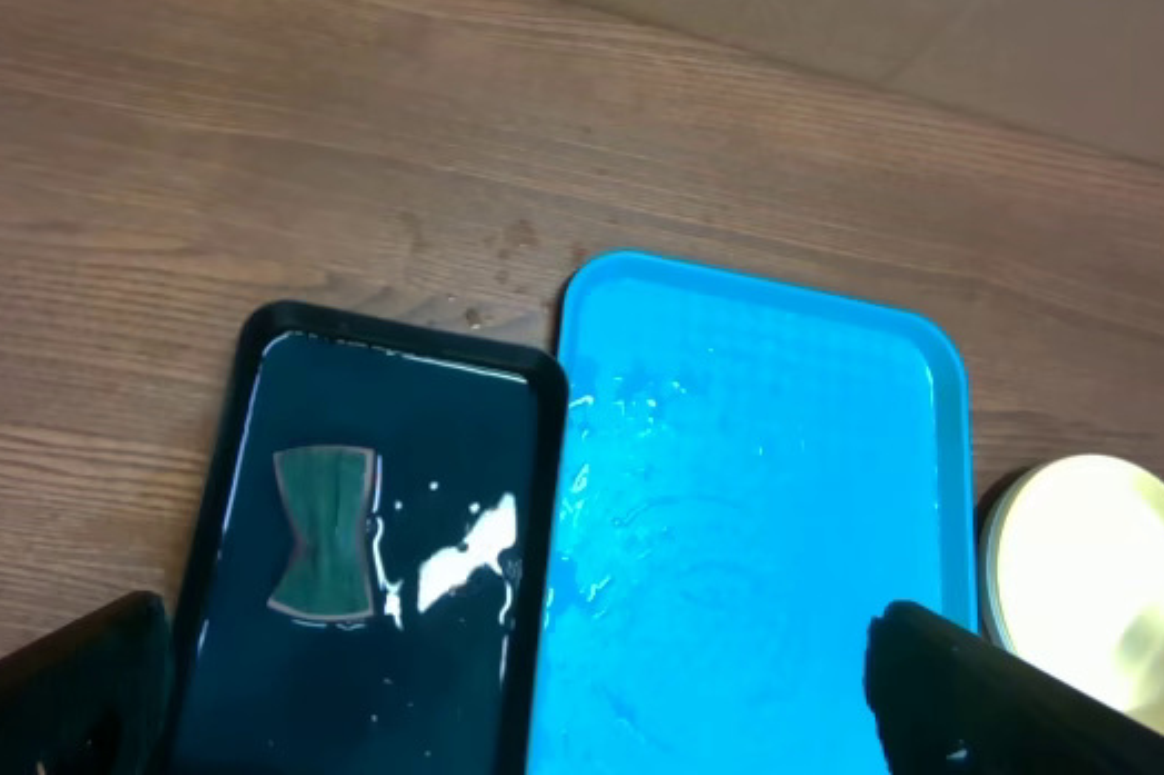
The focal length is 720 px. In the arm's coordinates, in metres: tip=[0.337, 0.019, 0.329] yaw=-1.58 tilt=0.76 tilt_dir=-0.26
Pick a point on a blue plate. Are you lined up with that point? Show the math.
Blue plate: at (765, 511)
Going straight down, the gripper lands at: (383, 589)
Offset right in the image ~ 0.243 m
Offset up in the image ~ 0.049 m
Image right, in the arm's axes = (cos(yaw), sin(yaw)) = (cos(-1.58), sin(-1.58)) = (-0.009, -1.000)
Image up, in the arm's axes = (-sin(yaw), cos(yaw)) = (1.000, -0.009)
Move = offset right * image right + offset up * image up = 0.243 * (-0.009, -1.000) + 0.049 * (1.000, -0.009) = (0.047, -0.243) m
Target = tip + move = (0.337, 0.019) + (0.047, -0.243) = (0.384, -0.224) m
Length of the move = sqrt(0.047**2 + (-0.243)**2) = 0.248 m
Lined up (within 0.02 m)? 0.248 >= 0.02, so no
